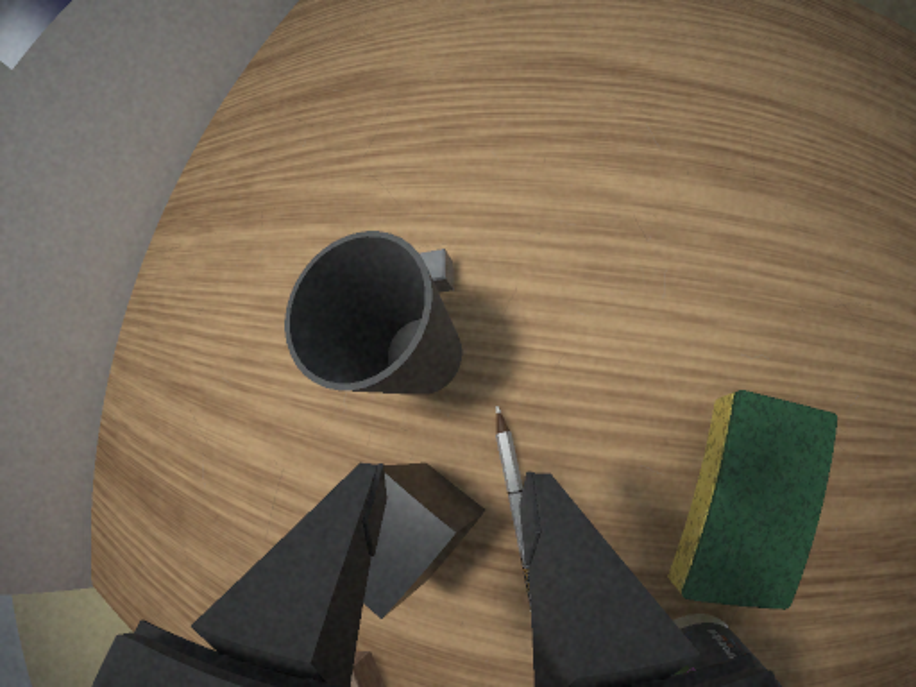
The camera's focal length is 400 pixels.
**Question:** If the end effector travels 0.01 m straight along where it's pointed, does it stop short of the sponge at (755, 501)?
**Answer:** Yes

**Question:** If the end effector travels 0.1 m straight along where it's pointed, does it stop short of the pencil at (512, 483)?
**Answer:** No

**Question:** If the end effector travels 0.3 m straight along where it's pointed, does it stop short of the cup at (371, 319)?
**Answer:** No

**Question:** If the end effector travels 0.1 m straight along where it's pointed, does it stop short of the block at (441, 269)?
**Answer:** Yes

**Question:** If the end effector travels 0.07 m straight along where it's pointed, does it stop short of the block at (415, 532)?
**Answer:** No

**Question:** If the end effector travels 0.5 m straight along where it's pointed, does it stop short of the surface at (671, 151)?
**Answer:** No

